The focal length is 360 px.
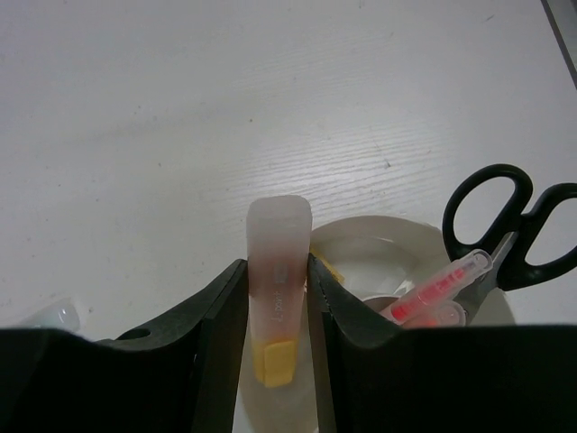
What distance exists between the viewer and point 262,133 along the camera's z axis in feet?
1.012

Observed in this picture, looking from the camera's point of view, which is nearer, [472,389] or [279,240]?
[472,389]

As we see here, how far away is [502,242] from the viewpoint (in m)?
0.162

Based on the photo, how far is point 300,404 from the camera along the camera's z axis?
0.260 meters

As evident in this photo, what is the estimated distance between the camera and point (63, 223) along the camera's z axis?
299mm

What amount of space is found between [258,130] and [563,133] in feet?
0.854

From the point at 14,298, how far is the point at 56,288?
0.035 m

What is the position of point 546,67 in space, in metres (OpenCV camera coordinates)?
(0.227, -0.134, 0.312)

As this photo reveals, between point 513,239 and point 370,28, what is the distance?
25.0cm

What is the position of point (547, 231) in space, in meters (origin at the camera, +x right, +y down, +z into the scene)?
(0.207, 0.010, 0.283)

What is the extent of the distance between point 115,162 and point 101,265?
0.089 m

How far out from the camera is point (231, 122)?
31.2 centimetres

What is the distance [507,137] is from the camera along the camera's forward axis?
0.985 ft

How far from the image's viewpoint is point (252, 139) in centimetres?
30.8

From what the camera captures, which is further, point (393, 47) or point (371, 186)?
point (393, 47)

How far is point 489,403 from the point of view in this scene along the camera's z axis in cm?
3.0

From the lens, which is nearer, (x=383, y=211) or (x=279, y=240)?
(x=279, y=240)

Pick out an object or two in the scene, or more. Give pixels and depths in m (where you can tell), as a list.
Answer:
- stubby orange marker [279,253]: 0.140 m
- round white cup [379,236]
